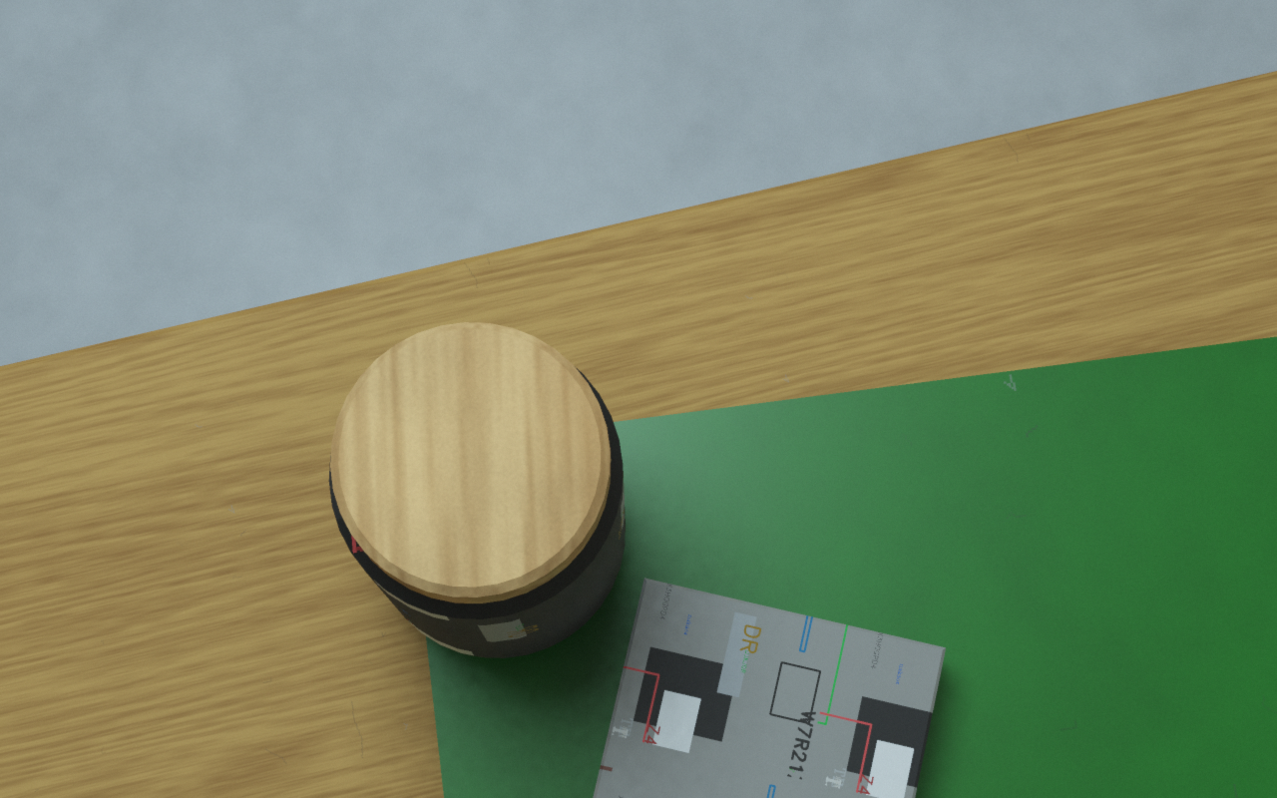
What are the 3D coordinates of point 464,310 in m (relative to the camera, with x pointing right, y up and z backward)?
(-0.047, 0.024, -0.633)

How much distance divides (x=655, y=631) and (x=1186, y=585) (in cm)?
14.2

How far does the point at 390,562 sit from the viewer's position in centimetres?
50.2

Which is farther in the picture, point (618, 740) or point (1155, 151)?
point (1155, 151)

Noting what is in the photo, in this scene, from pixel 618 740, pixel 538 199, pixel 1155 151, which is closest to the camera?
pixel 618 740

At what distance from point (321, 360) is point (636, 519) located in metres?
0.095

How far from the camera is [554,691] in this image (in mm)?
610

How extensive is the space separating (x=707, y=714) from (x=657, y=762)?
0.017 meters

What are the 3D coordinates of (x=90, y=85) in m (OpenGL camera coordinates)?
(-0.305, 0.174, -1.302)

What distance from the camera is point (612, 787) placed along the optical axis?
58.4 cm

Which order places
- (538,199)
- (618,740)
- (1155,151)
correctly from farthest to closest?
1. (538,199)
2. (1155,151)
3. (618,740)

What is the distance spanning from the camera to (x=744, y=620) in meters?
0.592

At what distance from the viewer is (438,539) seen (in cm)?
50.3

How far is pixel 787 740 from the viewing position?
58.6cm

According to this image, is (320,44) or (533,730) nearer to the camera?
(533,730)

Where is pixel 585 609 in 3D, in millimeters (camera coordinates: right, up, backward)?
(-13, -52, -583)

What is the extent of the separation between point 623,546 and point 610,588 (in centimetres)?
1.2

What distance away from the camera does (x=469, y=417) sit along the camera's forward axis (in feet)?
1.670

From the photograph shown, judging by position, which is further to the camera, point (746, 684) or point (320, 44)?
point (320, 44)

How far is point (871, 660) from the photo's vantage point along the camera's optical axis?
59.0 cm

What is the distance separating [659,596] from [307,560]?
0.097 m

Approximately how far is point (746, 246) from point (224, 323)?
143 mm

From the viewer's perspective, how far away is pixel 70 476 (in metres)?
0.624
